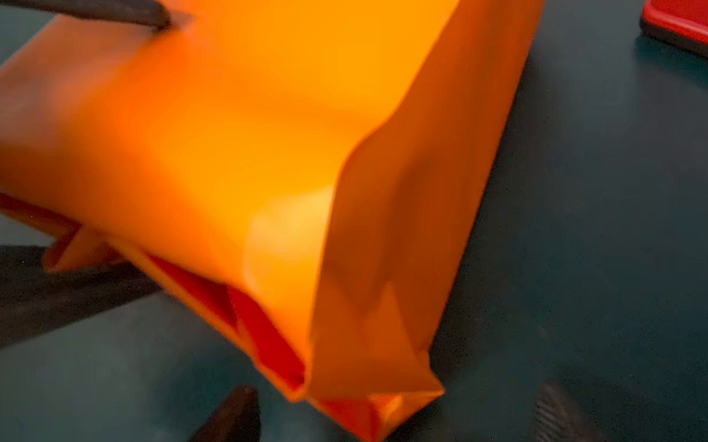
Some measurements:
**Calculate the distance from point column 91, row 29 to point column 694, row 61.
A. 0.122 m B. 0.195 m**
B. 0.195 m

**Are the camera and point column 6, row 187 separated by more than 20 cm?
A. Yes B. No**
B. No

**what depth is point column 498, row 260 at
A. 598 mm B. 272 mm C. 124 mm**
C. 124 mm

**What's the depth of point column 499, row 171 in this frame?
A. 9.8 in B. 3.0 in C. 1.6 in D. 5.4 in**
D. 5.4 in

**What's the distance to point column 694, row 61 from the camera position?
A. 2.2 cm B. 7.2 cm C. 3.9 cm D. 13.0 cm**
D. 13.0 cm

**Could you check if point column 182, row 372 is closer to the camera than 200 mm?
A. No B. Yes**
B. Yes

